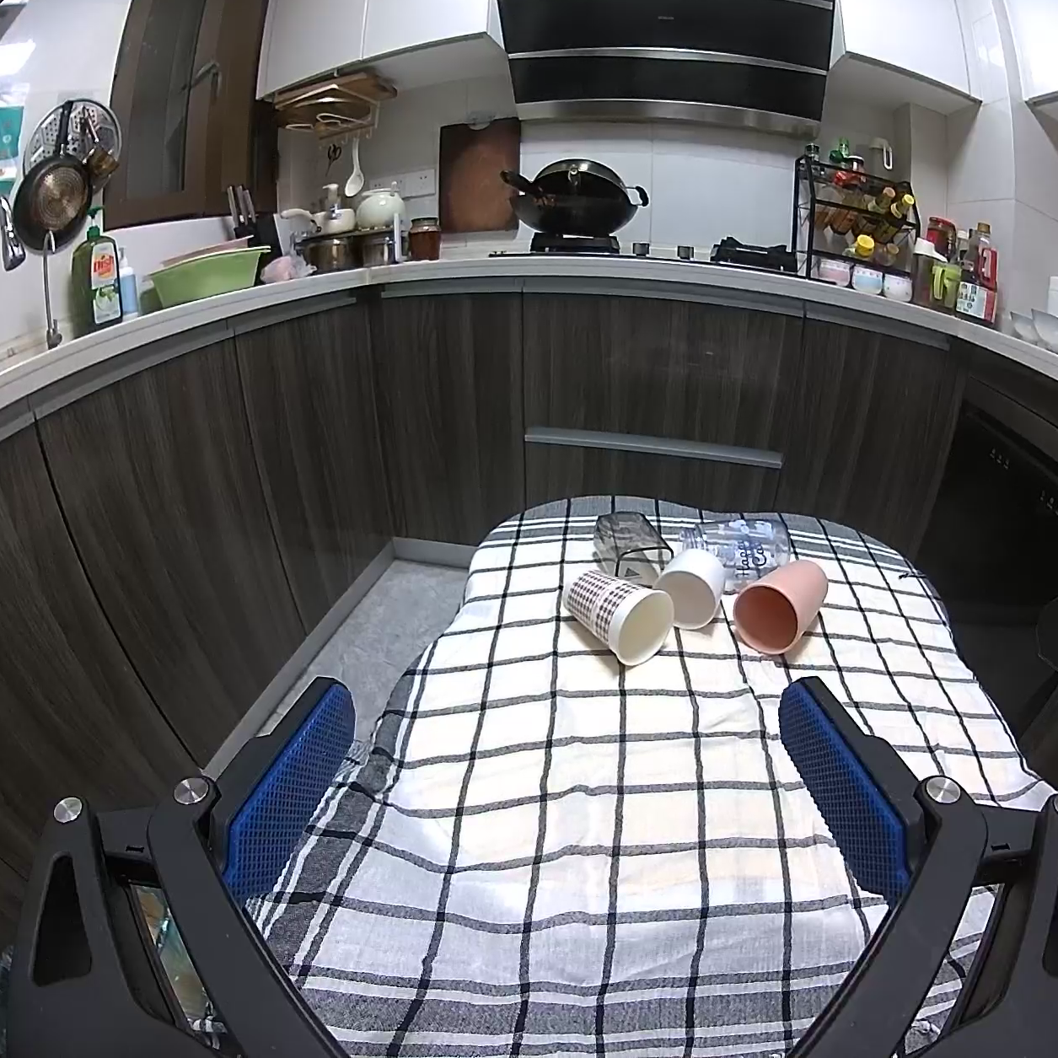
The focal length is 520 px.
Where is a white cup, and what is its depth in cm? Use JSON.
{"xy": [631, 618], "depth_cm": 44.2}
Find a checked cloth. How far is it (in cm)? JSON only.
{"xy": [565, 850], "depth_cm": 30.3}
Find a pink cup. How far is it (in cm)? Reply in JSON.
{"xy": [776, 610], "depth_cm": 49.2}
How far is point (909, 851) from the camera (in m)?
0.056
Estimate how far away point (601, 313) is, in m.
1.004
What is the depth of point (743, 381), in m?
1.018
